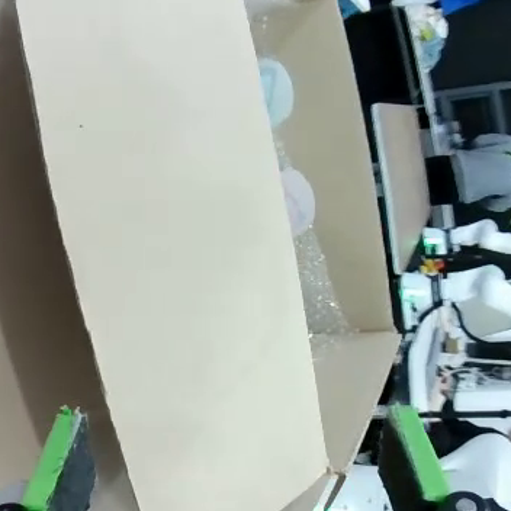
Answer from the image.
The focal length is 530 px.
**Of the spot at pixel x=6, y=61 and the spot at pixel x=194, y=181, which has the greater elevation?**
spot at pixel x=194, y=181

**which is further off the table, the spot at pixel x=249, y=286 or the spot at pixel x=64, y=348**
spot at pixel x=249, y=286

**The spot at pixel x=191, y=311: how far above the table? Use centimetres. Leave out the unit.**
7.5

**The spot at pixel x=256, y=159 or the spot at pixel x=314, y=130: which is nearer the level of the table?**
spot at pixel x=314, y=130

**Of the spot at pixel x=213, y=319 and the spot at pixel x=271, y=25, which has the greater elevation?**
spot at pixel x=213, y=319

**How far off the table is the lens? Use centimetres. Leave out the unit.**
20.1

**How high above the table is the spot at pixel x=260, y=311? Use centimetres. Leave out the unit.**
8.7

